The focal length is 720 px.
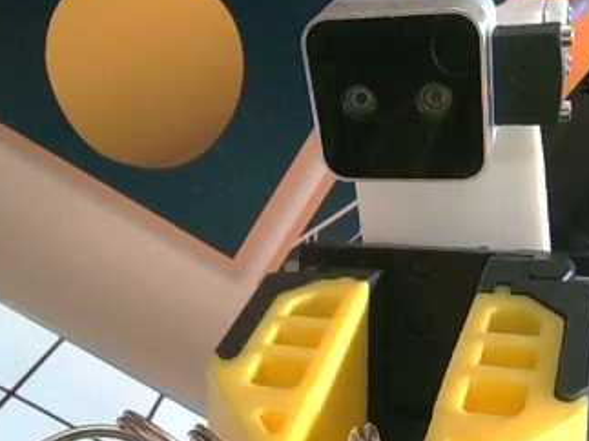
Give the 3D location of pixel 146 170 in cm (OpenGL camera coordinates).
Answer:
(-13.6, 4.6, -69.0)

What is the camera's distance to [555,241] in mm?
235

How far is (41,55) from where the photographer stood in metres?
0.670

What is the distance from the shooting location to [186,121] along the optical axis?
67.2 cm

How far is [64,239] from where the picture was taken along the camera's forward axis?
2.347 feet

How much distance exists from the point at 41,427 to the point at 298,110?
1.101 feet

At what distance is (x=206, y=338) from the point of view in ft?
2.378

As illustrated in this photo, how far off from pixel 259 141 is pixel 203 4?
0.418ft

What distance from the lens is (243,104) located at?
661mm

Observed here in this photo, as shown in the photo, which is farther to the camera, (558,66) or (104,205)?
(104,205)

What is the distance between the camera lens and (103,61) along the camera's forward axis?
66.4 centimetres

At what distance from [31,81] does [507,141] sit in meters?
0.591

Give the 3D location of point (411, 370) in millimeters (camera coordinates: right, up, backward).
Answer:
(30, -39, -184)

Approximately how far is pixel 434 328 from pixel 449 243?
0.024 metres

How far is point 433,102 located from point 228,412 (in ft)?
0.286

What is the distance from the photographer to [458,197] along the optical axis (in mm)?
183

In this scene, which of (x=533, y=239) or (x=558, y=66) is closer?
(x=558, y=66)

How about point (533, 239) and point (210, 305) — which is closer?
point (533, 239)

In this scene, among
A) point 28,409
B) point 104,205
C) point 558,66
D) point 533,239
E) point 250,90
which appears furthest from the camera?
point 104,205

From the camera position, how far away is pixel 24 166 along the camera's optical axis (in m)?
0.701

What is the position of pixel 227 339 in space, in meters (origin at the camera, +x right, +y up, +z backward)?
(-0.014, -0.025, -0.152)

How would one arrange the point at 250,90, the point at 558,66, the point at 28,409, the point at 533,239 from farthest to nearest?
the point at 250,90 > the point at 28,409 > the point at 533,239 > the point at 558,66

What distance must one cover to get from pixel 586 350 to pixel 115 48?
1.957 feet
